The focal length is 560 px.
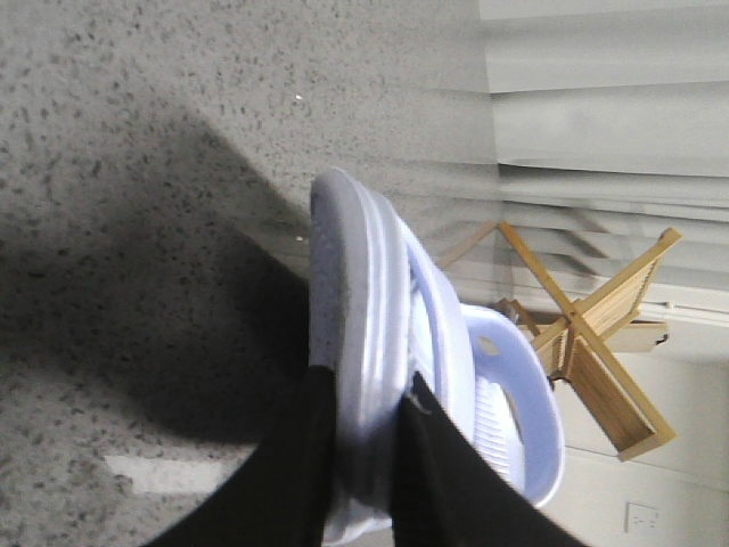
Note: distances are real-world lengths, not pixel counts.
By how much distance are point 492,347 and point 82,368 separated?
0.15 meters

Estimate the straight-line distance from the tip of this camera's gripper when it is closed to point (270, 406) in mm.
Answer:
144

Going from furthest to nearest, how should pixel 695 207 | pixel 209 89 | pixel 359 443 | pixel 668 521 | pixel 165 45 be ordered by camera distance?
pixel 668 521
pixel 695 207
pixel 209 89
pixel 165 45
pixel 359 443

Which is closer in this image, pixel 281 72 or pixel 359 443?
pixel 359 443

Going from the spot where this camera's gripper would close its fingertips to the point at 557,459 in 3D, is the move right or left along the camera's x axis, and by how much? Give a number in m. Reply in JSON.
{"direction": "right", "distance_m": 0.072}

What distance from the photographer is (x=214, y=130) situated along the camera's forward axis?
0.615 ft

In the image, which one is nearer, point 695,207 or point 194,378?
point 194,378

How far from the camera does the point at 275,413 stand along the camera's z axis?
0.25 m

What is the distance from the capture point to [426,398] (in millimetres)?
99

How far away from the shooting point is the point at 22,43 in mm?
121

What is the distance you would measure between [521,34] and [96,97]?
1.921 feet

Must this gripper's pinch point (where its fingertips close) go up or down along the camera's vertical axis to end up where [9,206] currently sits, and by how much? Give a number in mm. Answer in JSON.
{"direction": "up", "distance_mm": 43}

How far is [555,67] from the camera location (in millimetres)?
644

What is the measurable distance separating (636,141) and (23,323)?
0.78 metres

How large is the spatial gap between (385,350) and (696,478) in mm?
1983

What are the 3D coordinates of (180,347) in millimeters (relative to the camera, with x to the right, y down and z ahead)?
(-60, 32, 185)

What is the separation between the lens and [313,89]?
0.826 ft

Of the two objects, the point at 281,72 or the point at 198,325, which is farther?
the point at 281,72

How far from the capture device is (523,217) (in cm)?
107.6

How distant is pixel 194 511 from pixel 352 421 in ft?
0.12

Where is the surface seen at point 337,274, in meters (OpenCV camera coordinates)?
(-0.006, 0.005, 0.116)

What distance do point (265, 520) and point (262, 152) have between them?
0.17 m

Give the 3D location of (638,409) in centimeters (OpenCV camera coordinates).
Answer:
(40.3, 23.4, 83.5)

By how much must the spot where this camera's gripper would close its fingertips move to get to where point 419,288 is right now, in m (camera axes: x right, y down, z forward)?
(0.015, -0.023, 0.035)

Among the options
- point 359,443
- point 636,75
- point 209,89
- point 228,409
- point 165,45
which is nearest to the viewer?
point 359,443

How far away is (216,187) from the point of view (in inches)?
7.58

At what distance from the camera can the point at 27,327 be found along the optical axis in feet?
0.43
